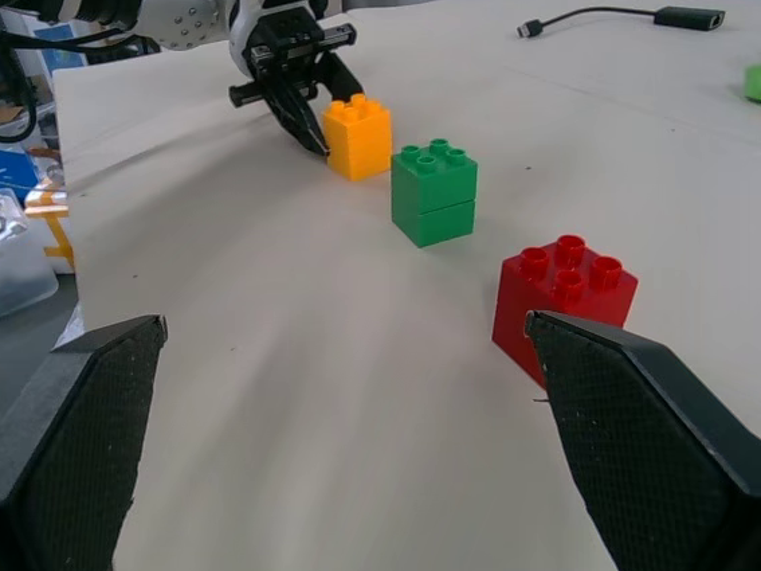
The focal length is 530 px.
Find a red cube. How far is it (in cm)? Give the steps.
Location: (560, 276)
Endpoints: (498, 343), (611, 256)
Span in the image = √((611 - 498)² + (343 - 256)²) = 143 px
Physical span ≈ 4.9 cm
Distance = focal length × physical span / span in the image = 530 × 4.9 / 143 = 18.2 cm
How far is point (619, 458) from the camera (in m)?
0.07
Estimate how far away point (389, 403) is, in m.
0.18
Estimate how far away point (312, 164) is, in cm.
35.5
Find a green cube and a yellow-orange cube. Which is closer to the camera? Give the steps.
Green cube: at (434, 178), depth ≈ 24.2 cm
Yellow-orange cube: at (356, 126), depth ≈ 30.7 cm
Depths: 24.2 < 30.7
Closer: green cube
